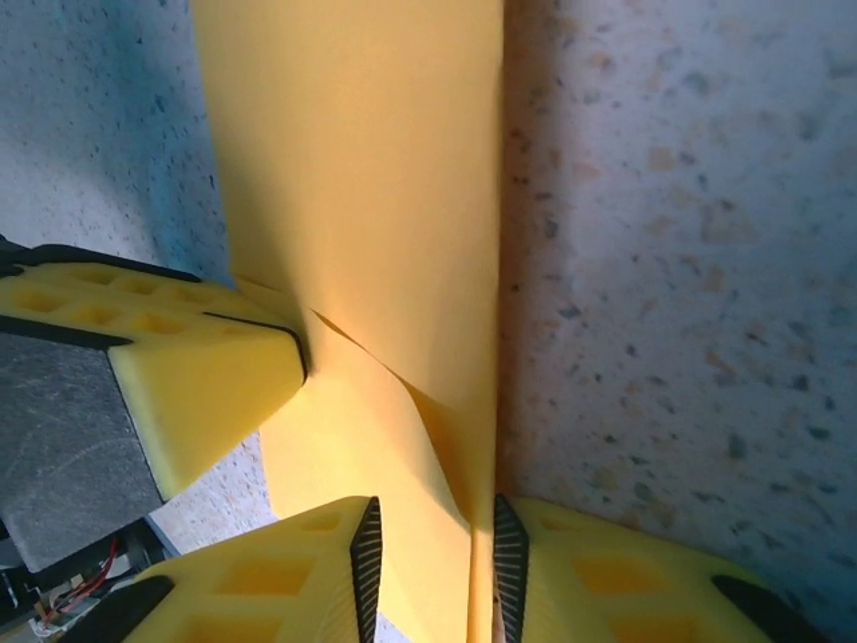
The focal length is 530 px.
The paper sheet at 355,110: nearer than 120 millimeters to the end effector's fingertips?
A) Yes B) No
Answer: A)
